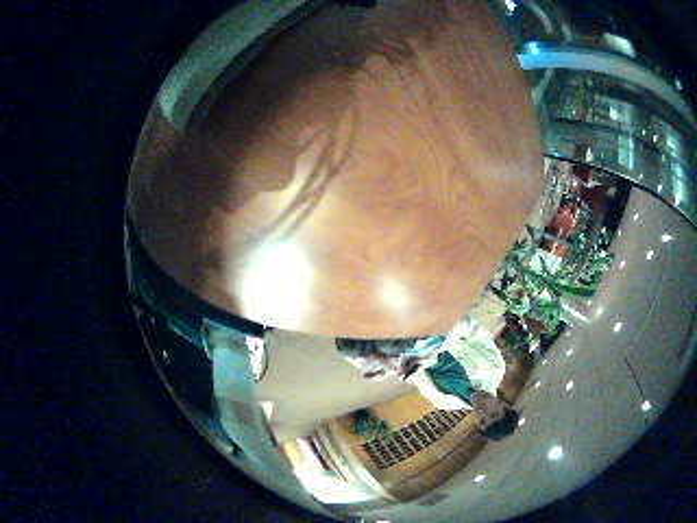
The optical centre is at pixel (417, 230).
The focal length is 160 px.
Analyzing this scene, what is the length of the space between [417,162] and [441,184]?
0.159 ft

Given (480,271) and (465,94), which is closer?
(465,94)

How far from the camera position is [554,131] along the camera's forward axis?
690 mm

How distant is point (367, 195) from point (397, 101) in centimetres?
10.2

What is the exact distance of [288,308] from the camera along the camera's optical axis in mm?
152

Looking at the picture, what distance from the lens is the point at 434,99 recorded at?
15.6cm

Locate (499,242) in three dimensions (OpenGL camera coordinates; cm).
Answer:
(21.1, -3.3, -39.3)

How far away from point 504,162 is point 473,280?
0.279 m

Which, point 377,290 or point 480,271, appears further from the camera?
point 480,271

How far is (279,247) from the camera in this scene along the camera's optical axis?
128 millimetres

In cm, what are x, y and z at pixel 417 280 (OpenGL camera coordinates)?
(-0.1, -8.2, -26.1)

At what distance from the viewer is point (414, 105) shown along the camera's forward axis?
0.149 metres

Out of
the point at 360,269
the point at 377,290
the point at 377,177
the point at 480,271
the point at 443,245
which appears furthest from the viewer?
the point at 480,271

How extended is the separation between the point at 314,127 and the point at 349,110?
35 mm

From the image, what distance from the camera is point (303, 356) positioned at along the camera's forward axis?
1.055 m

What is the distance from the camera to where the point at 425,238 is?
0.235 metres

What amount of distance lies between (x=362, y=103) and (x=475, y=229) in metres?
0.269

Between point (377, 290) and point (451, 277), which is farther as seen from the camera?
point (451, 277)

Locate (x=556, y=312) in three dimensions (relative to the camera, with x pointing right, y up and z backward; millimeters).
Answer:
(524, -312, -453)

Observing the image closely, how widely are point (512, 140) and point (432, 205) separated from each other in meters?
0.226

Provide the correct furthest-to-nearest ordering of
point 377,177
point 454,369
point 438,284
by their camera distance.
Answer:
1. point 454,369
2. point 438,284
3. point 377,177

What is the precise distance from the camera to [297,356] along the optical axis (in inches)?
39.91

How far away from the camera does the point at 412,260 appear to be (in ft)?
0.778
